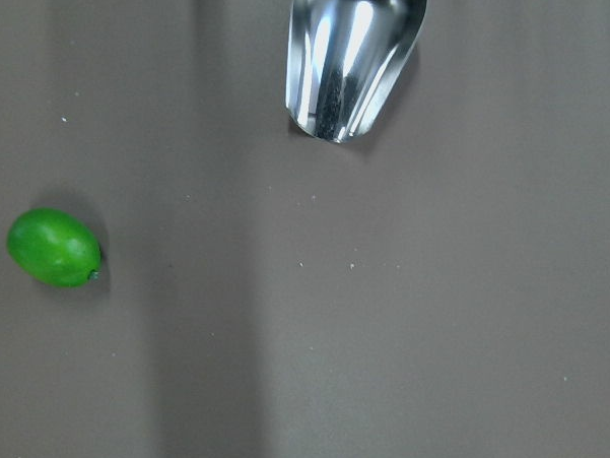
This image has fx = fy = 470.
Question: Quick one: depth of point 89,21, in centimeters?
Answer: 38.1cm from the camera.

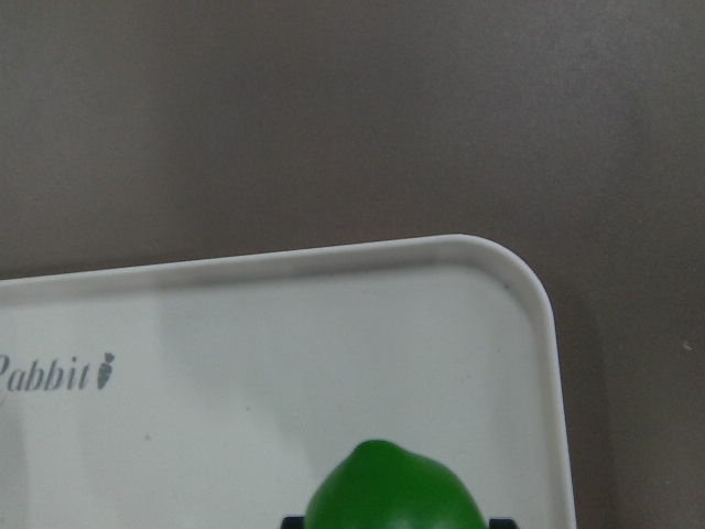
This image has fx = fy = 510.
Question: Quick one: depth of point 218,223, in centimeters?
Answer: 23.0cm from the camera.

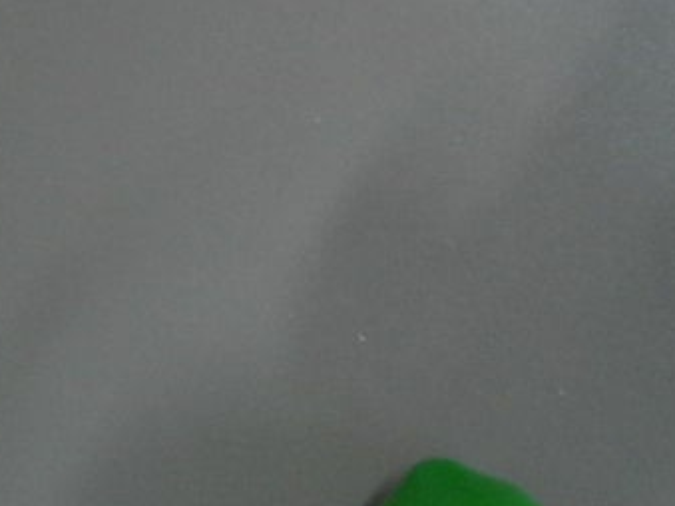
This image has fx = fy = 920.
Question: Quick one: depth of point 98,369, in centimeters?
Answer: 23.1cm from the camera.

